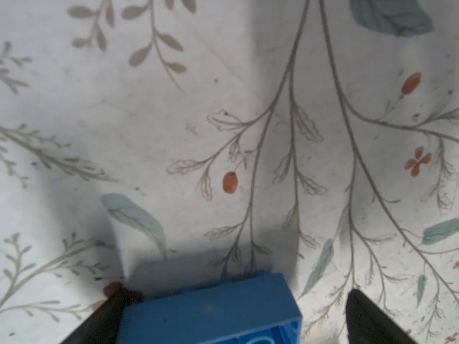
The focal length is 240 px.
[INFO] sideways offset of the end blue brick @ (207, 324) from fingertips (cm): 0.9 left
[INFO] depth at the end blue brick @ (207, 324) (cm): 8.2
